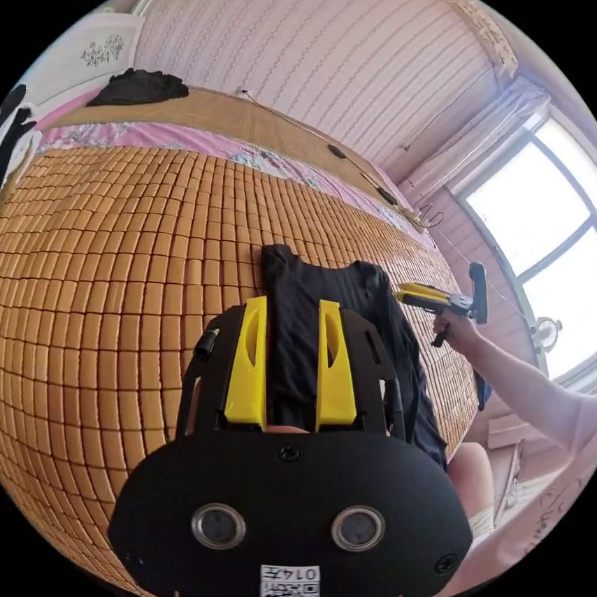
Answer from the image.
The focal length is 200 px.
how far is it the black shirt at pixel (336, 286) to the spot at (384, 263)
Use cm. About 25.8 centimetres.
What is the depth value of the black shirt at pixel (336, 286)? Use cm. I'd say 35.2 centimetres.
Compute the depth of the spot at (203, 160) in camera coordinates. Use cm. About 33.4 centimetres from the camera.
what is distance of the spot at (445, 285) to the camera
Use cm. Roughly 83.7 centimetres.
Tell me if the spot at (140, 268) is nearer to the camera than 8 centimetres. No.
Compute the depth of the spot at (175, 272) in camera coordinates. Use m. 0.209 metres or so.
